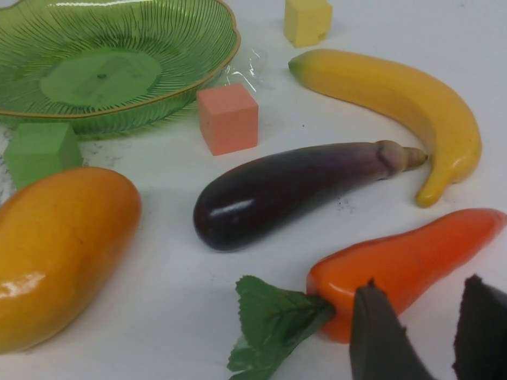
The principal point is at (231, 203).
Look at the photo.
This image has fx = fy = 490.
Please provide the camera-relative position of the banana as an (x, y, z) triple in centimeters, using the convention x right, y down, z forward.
[9.8, -9.5, 37.6]
